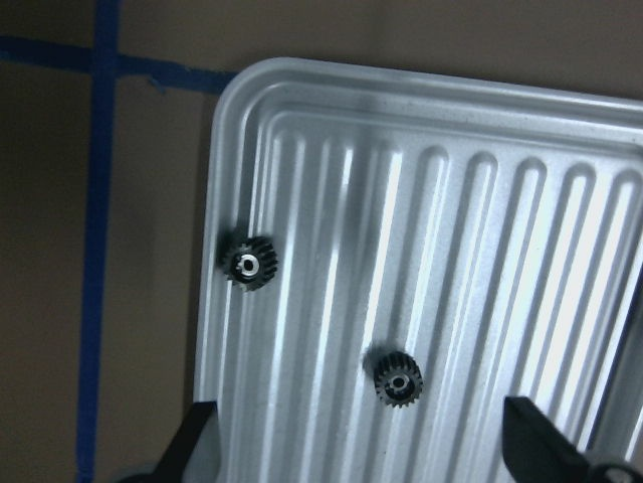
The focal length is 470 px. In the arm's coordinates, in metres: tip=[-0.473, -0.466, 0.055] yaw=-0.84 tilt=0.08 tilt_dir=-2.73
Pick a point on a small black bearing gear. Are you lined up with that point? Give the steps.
Small black bearing gear: at (398, 377)
Where the gripper would land: (352, 343)
Offset right in the image ~ 0.021 m
Offset up in the image ~ -0.014 m
Image right, in the arm's axes = (cos(yaw), sin(yaw)) = (cos(-0.84), sin(-0.84)) = (0.667, -0.745)
Image up, in the arm's axes = (-sin(yaw), cos(yaw)) = (0.745, 0.667)
Move = offset right * image right + offset up * image up = 0.021 * (0.667, -0.745) + (-0.014) * (0.745, 0.667) = (0.004, -0.025) m
New position = tip + move = (-0.473, -0.466) + (0.004, -0.025) = (-0.469, -0.491) m
Distance to move = sqrt(0.004**2 + (-0.025)**2) = 0.025 m
Lined up (within 0.02 m)? 0.025 >= 0.02, so no
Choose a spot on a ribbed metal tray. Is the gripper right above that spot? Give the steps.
Ribbed metal tray: at (452, 220)
Where the gripper would land: (352, 343)
Offset right in the image ~ 0.044 m
Offset up in the image ~ 0.058 m
Image right, in the arm's axes = (cos(yaw), sin(yaw)) = (cos(-0.84), sin(-0.84)) = (0.667, -0.745)
Image up, in the arm's axes = (-sin(yaw), cos(yaw)) = (0.745, 0.667)
Move = offset right * image right + offset up * image up = 0.044 * (0.667, -0.745) + 0.058 * (0.745, 0.667) = (0.073, 0.006) m
New position = tip + move = (-0.473, -0.466) + (0.073, 0.006) = (-0.400, -0.460) m
Distance to move = sqrt(0.073**2 + 0.006**2) = 0.073 m
Lined up (within 0.02 m)? 0.073 >= 0.02, so no
